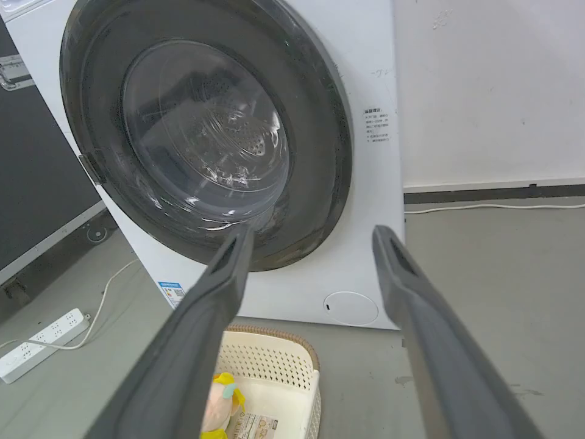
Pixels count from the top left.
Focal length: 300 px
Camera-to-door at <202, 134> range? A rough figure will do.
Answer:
524mm
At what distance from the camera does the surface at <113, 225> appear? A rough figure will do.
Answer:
1438mm
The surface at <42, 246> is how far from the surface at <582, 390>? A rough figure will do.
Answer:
1539mm
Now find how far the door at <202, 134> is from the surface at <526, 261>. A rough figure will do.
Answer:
812mm
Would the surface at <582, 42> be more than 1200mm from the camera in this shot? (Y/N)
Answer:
N
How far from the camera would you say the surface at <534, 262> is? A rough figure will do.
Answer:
711mm
